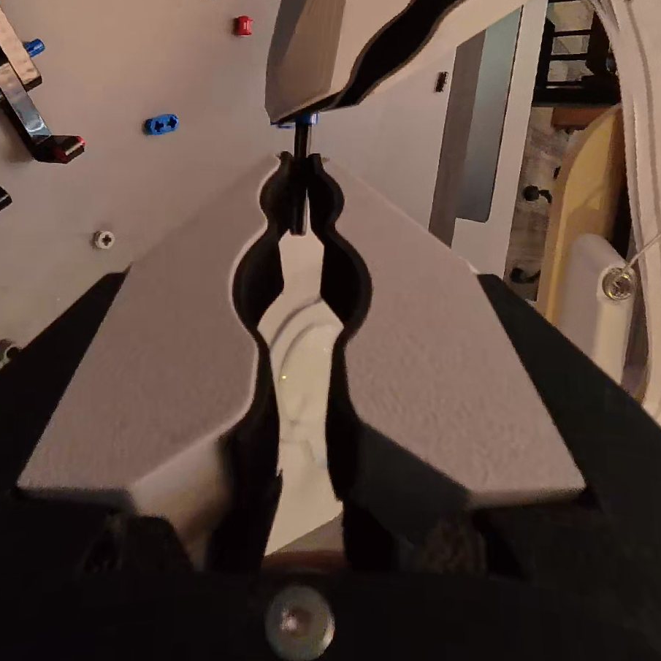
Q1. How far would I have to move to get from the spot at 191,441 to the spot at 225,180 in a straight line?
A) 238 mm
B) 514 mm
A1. A

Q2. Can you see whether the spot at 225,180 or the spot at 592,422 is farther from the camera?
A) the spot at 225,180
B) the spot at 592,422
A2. A

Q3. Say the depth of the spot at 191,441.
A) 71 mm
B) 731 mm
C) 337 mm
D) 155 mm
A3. A

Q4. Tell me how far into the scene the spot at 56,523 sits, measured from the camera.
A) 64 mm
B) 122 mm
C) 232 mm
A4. A

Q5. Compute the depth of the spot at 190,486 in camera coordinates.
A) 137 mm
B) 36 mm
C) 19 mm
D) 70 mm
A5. D

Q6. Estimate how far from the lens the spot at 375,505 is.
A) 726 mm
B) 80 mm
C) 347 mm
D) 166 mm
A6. B

